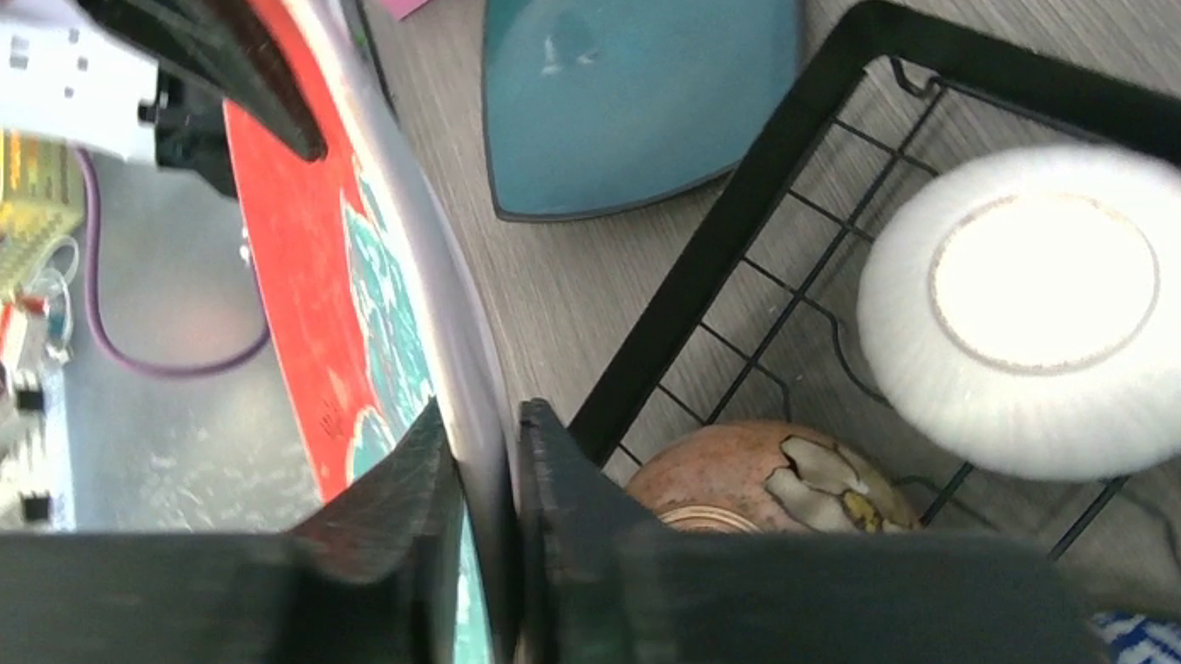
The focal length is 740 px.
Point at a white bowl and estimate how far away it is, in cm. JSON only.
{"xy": [1040, 289], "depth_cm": 21.4}
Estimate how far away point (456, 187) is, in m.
0.477
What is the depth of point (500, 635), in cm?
10.7
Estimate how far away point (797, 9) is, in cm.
34.4
